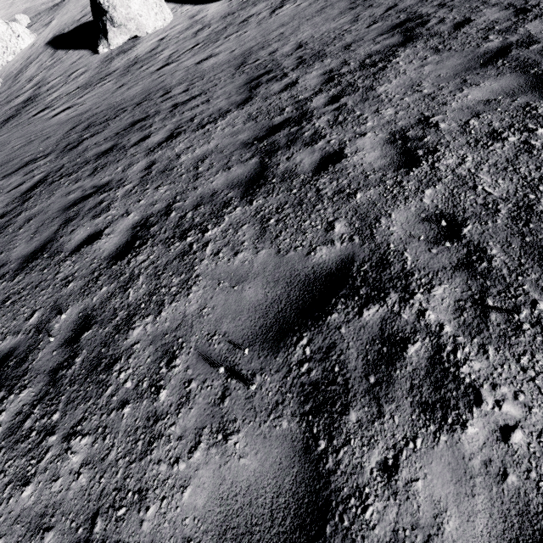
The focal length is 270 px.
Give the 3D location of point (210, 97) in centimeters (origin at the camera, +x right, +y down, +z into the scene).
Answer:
(-181, -518, 810)

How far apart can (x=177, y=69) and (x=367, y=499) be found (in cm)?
1538

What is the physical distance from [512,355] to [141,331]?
3.17 metres

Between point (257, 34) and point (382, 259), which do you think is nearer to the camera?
point (382, 259)

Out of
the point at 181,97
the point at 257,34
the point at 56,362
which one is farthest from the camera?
the point at 257,34

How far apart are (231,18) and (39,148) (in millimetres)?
13084

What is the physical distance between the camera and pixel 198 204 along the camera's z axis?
4.29m

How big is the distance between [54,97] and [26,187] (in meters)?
13.4

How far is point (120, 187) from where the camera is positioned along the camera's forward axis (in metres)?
5.68

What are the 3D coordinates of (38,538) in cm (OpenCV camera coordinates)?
(-166, 190, 193)

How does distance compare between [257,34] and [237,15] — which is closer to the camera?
[257,34]

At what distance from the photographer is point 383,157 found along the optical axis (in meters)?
3.63

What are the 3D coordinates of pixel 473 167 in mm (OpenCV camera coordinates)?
(2249, -1155, 3018)

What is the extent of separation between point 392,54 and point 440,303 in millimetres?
6744

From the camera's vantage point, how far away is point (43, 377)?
2.88m

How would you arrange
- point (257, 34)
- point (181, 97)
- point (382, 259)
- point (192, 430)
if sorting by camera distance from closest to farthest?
1. point (192, 430)
2. point (382, 259)
3. point (181, 97)
4. point (257, 34)

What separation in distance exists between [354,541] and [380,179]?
3325 millimetres

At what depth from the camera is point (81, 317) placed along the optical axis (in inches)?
131

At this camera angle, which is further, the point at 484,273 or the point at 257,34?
the point at 257,34

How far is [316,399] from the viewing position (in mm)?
1964

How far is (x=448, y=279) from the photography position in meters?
2.24

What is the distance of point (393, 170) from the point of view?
3.38 meters

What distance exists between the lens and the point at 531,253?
2.18 meters
